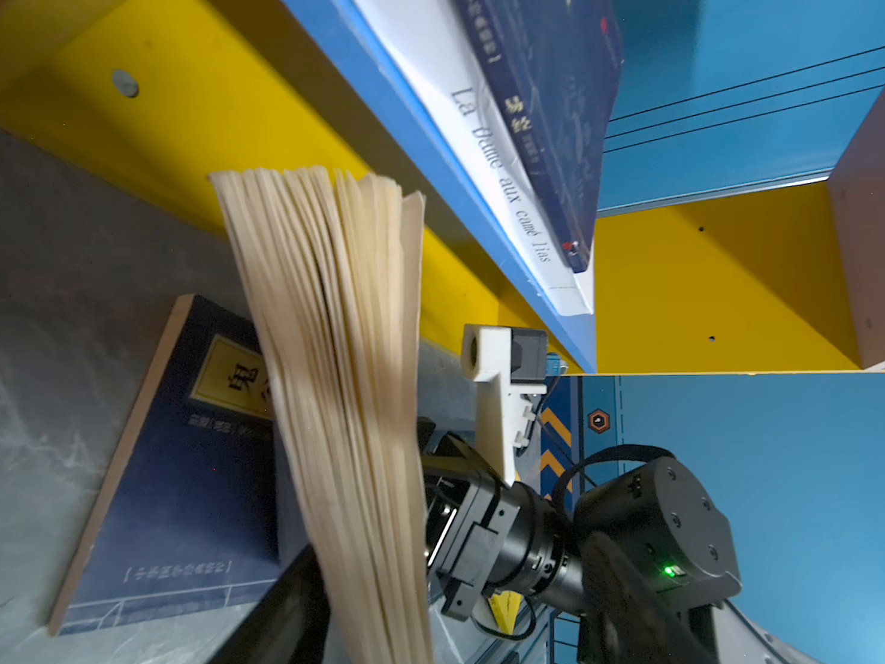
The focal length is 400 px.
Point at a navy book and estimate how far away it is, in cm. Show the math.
Location: (178, 551)
Edge pixels: (112, 459), (276, 523)
Apparent size = √((276 - 112)² + (523 - 459)²) = 176 px
True size ≈ 8.6 cm
Distance from the camera = focal length × true size / apparent size = 400 × 8.6 / 176 = 19.5 cm
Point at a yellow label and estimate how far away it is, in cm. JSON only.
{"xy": [230, 386], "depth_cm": 20.5}
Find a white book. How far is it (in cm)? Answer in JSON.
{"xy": [405, 7], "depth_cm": 9.7}
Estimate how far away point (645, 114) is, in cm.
64.9
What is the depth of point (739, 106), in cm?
62.6
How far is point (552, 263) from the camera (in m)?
0.225
